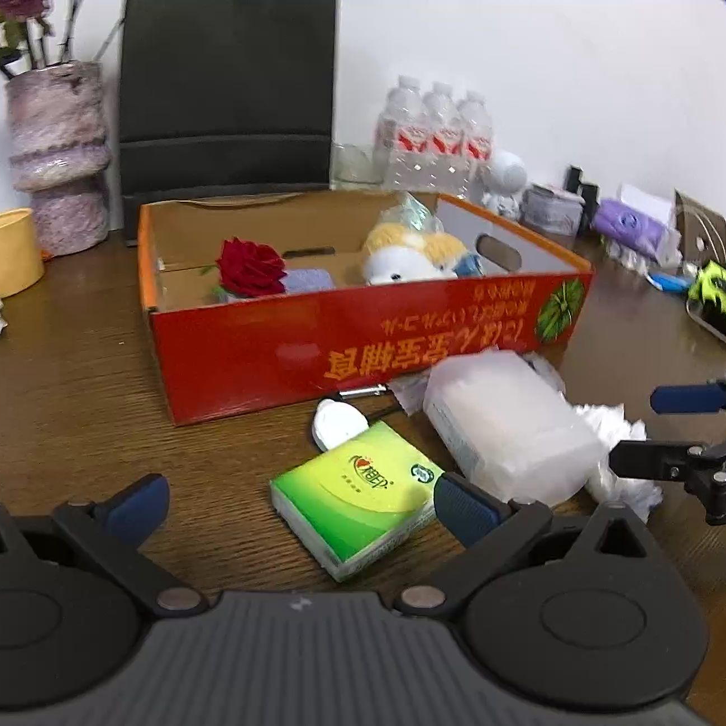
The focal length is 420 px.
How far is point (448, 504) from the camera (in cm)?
12.1
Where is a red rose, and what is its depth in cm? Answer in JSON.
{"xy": [253, 271], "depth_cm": 28.3}
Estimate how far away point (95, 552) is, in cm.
7.0
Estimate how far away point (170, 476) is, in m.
0.192
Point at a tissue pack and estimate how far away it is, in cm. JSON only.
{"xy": [355, 500], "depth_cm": 16.0}
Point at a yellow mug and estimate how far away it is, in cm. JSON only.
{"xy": [1, 243], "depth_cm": 32.4}
